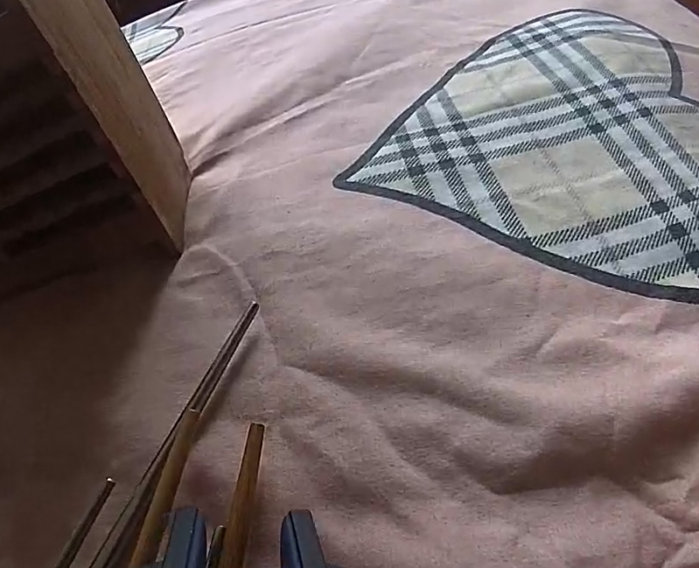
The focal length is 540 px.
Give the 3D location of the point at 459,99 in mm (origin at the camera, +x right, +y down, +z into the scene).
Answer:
(52, -85, 234)

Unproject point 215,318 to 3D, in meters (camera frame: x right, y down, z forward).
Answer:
(-0.045, 0.011, 0.177)

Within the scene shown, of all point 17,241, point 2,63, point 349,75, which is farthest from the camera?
point 349,75

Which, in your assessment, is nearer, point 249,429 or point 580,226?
point 249,429

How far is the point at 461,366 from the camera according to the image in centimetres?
14.4

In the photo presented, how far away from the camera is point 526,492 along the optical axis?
0.116 metres

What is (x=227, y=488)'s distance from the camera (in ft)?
0.432

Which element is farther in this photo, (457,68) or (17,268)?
(457,68)

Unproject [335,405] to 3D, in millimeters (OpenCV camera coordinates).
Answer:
(-4, 33, 144)

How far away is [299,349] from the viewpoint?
0.160 metres

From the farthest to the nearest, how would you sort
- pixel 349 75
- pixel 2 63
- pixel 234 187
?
pixel 349 75, pixel 234 187, pixel 2 63

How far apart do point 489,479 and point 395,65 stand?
0.220 metres

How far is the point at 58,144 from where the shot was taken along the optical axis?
0.163 metres

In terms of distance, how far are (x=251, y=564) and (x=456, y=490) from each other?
5.3cm

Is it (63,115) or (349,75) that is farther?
(349,75)

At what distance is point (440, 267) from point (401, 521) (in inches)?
3.19

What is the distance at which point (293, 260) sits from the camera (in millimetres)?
187

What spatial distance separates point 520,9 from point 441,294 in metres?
0.228

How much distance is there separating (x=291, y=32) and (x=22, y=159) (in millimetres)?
224

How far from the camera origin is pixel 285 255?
18.9 centimetres

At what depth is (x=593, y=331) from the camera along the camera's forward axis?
0.141 meters

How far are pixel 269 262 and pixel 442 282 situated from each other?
6.2 centimetres

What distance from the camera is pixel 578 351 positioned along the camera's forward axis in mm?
138
